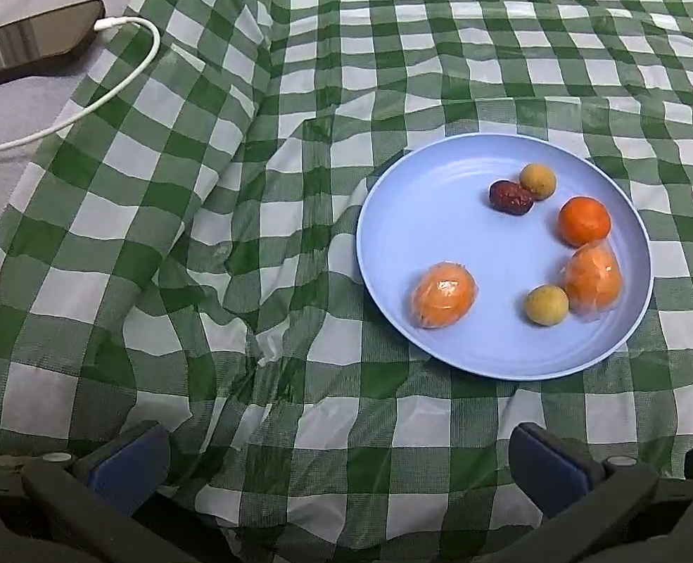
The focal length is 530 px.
light blue plate (x, y):
<429, 224>
more distant of the spot at pixel <297, 462> / the spot at pixel <592, 115>:
The spot at pixel <592, 115>.
depth to the spot at pixel <668, 176>:
0.369m.
dark red date pixel:
<510, 198>
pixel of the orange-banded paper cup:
Not visible.
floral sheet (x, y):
No floral sheet in this image.
viewer distance to the black phone:
0.287m.
